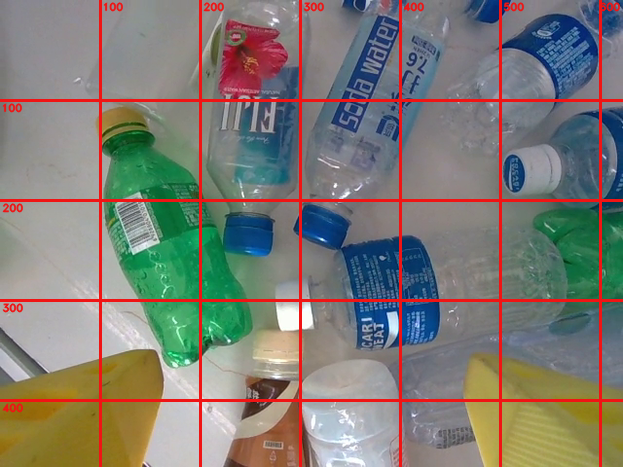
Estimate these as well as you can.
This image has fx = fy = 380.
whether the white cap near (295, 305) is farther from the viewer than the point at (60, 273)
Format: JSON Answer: {"value": false}
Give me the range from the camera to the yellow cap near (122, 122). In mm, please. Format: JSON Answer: {"value_mm": 232}
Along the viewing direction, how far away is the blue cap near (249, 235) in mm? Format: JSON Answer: {"value_mm": 228}
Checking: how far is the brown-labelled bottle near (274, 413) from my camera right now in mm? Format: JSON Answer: {"value_mm": 216}
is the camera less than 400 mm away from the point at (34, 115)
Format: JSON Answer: {"value": true}
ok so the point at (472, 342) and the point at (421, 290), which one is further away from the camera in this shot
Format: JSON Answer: {"value": "point at (472, 342)"}
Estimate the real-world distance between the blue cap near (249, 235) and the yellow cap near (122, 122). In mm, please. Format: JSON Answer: {"value_mm": 105}
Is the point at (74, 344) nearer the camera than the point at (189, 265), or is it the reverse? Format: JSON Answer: {"value": "point at (189, 265)"}
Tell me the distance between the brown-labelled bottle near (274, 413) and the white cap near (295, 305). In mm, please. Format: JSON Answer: {"value_mm": 63}
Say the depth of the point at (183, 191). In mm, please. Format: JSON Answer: {"value_mm": 223}
